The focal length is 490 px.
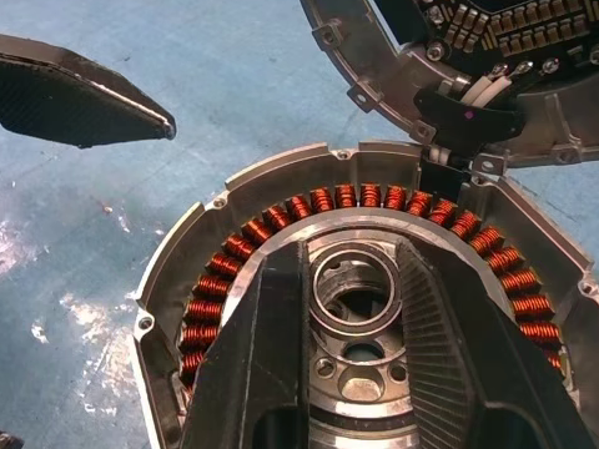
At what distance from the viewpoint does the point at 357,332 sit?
99 mm

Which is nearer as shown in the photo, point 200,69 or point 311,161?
point 311,161

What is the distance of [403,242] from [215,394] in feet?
0.168

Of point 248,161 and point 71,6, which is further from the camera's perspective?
point 71,6

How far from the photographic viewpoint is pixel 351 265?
4.36 inches

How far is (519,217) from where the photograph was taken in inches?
4.59

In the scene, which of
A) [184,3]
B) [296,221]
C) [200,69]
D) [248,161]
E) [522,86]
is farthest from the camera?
[184,3]

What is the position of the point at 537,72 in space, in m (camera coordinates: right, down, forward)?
(0.049, -0.032, 0.101)

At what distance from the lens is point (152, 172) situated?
0.175 metres

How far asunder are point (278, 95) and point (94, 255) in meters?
0.093

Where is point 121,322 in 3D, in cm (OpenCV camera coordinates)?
(-5.0, 2.7, 13.9)

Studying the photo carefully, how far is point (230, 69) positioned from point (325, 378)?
156 mm

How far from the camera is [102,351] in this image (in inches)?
5.29

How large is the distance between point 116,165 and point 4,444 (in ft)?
0.366

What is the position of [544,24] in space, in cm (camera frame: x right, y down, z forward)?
(4.8, -3.9, 9.5)

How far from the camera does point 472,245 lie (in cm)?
11.7

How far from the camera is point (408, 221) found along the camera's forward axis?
119 mm

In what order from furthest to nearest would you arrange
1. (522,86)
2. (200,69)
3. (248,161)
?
(200,69)
(248,161)
(522,86)

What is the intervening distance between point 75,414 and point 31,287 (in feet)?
0.147

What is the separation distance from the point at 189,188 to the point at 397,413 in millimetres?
105

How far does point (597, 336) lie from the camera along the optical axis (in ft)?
0.321

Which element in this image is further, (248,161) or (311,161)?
(248,161)

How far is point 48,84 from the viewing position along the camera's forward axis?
0.397 ft
